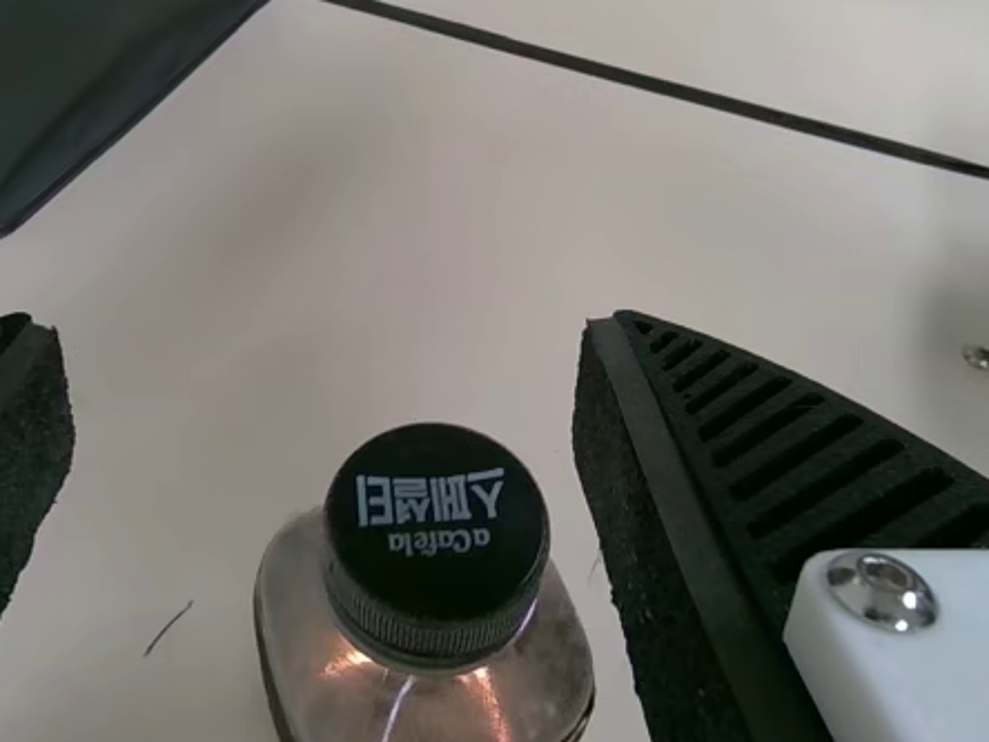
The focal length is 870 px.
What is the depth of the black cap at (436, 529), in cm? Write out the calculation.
Physical span: about 4.0 cm
Endpoints: (436, 424), (436, 662)
Apparent span = 662 - 424 = 238 px
Distance from the camera = focal length * physical span / apparent span = 870 * 4.0 / 238 = 14.6 cm
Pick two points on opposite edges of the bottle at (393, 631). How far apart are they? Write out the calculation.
Physical span: about 6.2 cm
Endpoints: (261, 661), (566, 593)
Apparent span = sqrt((566 - 261)^2 + (661 - 593)^2) = 312 px
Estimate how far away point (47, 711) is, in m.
0.276
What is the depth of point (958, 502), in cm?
7.9
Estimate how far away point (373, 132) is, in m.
0.492
